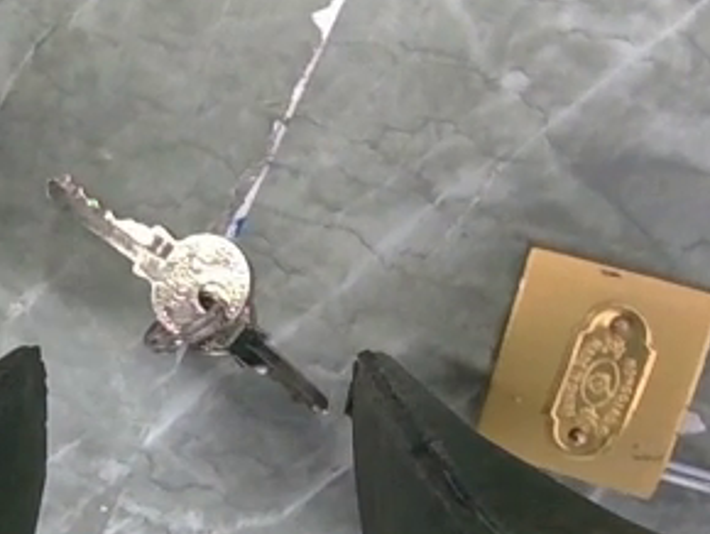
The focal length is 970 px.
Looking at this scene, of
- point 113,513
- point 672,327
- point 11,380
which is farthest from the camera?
point 113,513

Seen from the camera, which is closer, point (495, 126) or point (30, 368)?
point (30, 368)

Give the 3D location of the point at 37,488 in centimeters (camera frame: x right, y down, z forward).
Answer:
(-4.5, 3.2, 13.4)

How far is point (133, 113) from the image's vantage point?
0.573ft

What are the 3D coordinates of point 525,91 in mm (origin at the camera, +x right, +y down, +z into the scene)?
(28, -30, 166)

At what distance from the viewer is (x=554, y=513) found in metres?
0.088

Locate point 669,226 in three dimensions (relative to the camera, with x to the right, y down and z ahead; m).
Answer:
(0.052, -0.007, 0.168)

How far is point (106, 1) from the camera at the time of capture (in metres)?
0.171

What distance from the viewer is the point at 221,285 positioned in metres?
0.179

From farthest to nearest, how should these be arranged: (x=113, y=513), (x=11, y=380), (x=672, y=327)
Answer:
(x=113, y=513) → (x=672, y=327) → (x=11, y=380)

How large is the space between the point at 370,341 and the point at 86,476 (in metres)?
0.065

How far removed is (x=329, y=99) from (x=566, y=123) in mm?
40

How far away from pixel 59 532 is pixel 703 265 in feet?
0.439

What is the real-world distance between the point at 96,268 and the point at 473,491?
11.0cm

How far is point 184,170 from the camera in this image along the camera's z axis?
17.6 cm

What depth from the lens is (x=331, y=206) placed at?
17.4 cm

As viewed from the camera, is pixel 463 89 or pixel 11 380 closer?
pixel 11 380

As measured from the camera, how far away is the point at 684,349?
0.160 meters

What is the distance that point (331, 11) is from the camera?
167 mm

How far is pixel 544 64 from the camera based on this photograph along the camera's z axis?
0.542 feet

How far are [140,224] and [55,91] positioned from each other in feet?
0.097

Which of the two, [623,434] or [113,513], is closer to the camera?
[623,434]
